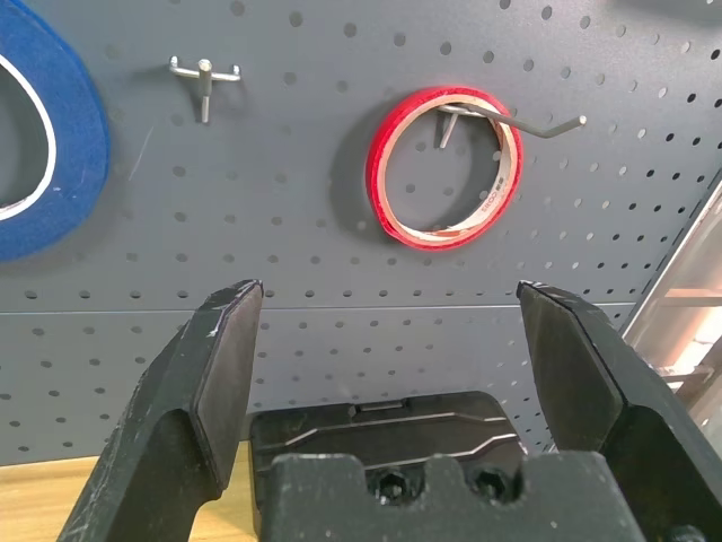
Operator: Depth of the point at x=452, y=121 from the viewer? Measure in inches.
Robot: The z-distance from the camera to the point at x=452, y=121 is 9.4 inches.
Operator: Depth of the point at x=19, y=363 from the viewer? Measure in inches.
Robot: The z-distance from the camera to the point at x=19, y=363 is 9.8 inches.
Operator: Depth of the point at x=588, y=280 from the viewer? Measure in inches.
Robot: The z-distance from the camera to the point at x=588, y=280 is 13.4 inches.
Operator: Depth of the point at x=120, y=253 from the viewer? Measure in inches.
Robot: The z-distance from the camera to the point at x=120, y=253 is 9.1 inches.
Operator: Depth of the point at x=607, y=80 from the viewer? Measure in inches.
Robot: The z-distance from the camera to the point at x=607, y=80 is 10.0 inches.
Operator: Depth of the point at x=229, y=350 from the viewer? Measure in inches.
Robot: The z-distance from the camera to the point at x=229, y=350 is 3.8 inches.
